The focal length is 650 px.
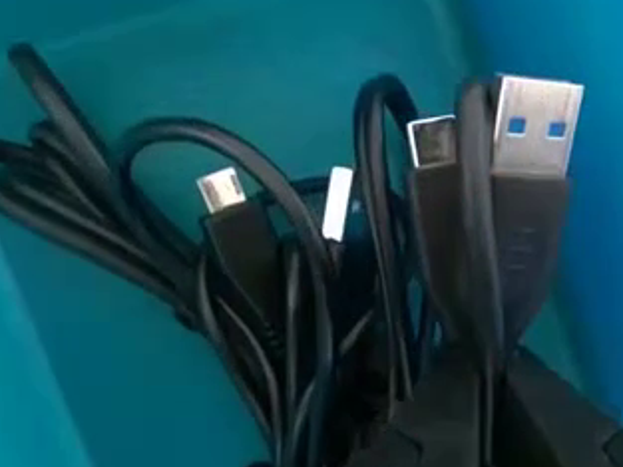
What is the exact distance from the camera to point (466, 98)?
8.9 centimetres

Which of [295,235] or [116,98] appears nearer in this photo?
[295,235]

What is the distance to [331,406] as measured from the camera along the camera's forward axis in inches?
4.66

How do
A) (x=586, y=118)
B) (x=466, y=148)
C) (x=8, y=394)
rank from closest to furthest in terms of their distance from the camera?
(x=466, y=148)
(x=586, y=118)
(x=8, y=394)

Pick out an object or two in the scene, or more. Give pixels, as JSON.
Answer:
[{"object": "USB cable", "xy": [490, 229]}]

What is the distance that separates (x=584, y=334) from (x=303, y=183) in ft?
0.237

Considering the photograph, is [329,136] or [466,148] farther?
[329,136]

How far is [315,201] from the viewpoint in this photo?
131mm

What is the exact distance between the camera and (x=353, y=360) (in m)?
0.121

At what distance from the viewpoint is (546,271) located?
0.092 m

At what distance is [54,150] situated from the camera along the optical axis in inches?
5.28

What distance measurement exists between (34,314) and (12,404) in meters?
0.018

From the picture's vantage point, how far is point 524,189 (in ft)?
0.293

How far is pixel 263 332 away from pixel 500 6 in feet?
0.264

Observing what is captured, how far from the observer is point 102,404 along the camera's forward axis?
0.468 feet

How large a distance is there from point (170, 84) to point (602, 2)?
87 millimetres

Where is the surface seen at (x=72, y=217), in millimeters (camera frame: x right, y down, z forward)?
(-44, -3, 132)

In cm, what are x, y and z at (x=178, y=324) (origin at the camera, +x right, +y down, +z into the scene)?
(-2.7, 1.9, 14.2)
